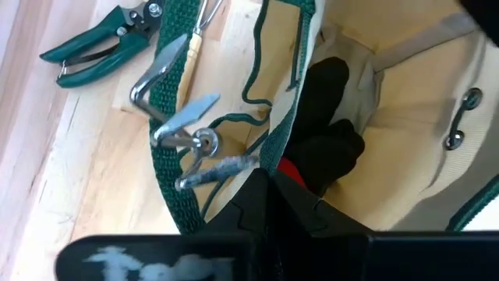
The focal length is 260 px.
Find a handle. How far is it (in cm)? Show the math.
Location: (80, 44)
Edges: (51, 62), (123, 16)
Apparent size = √((123 − 51)² + (62 − 16)²) = 85 px
Actual size ≈ 8.5 cm
Distance from the camera = focal length × actual size / apparent size = 260 × 8.5 / 85 = 26.0 cm
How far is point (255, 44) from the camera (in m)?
0.249
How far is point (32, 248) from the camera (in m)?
0.251
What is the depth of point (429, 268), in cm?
3.8
